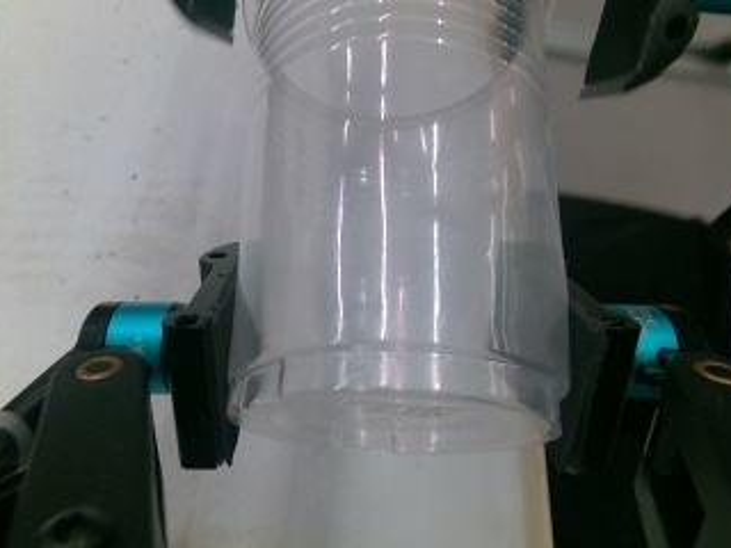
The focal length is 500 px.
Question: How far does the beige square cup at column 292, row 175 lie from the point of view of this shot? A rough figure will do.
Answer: no beige square cup in view

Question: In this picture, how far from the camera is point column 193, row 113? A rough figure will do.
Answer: about 278 mm

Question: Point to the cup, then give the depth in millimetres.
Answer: column 398, row 263, 77 mm

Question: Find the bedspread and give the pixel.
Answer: not in view

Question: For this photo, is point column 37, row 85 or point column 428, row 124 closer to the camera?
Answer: point column 428, row 124

